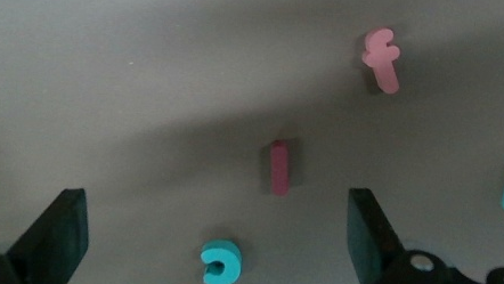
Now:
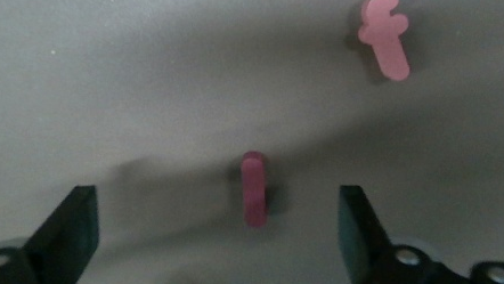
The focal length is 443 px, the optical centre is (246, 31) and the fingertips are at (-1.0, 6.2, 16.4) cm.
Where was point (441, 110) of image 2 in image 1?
[421, 115]
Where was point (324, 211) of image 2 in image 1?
[330, 185]
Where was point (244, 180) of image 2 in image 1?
[272, 163]
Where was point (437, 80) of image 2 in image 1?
[418, 93]
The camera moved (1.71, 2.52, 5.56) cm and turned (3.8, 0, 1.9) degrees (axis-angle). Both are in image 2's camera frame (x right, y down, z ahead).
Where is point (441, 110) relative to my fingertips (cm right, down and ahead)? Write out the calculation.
Same point in image 1: (421, 115)
Lens distortion: small
With the camera's turn undone = (421, 115) rotated by (-3.8, 0, -1.9) degrees = (427, 140)
Parallax in y = 140 − 110 = 30 px
Pixels from centre = 140 − 31 = 109 px
Depth = (focal length × move down − pixels from centre × move ahead) ÷ parallax = (443 × 2.52 − 109 × 5.56) ÷ 30 = (1116.36 − 606.04) ÷ 30 = 510.32 ÷ 30 = 17.0 cm
Right of the camera = (x − centre x) × depth ÷ focal length = (441 − 246) × 17.0 ÷ 443 = 7.5 cm
Down from the camera = (y − centre y) × depth ÷ focal length = (110 − 31) × 17.0 ÷ 443 = 3.0 cm
Offset = (right, down, depth) − fingertips = (7.5, 3.0, 17.0) − (-1.0, 6.2, 16.4) = (8.5, -3.2, 0.6) cm
Would closing now pinch that exact spot? no
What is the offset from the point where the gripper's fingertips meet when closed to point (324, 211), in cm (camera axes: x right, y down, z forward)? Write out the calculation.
Same point in image 1: (330, 185)
Lens distortion: small
With the camera's turn undone = (330, 185) rotated by (-3.8, 0, -1.9) degrees = (338, 216)
Parallax in x = 338 − 324 = 14 px
Pixels from centre = 338 − 246 = 92 px
Depth = (focal length × move right − pixels from centre × move ahead) ÷ parallax = (443 × 1.71 − 92 × 5.56) ÷ 14 = (757.53 − 511.52) ÷ 14 = 246.01 ÷ 14 = 17.6 cm
Right of the camera = (x − centre x) × depth ÷ focal length = (324 − 246) × 17.6 ÷ 443 = 3.1 cm
Down from the camera = (y − centre y) × depth ÷ focal length = (211 − 31) × 17.6 ÷ 443 = 7.2 cm
Offset = (right, down, depth) − fingertips = (3.1, 7.2, 17.6) − (-1.0, 6.2, 16.4) = (4.1, 1.0, 1.2) cm
Would closing now pinch that exact spot? maybe
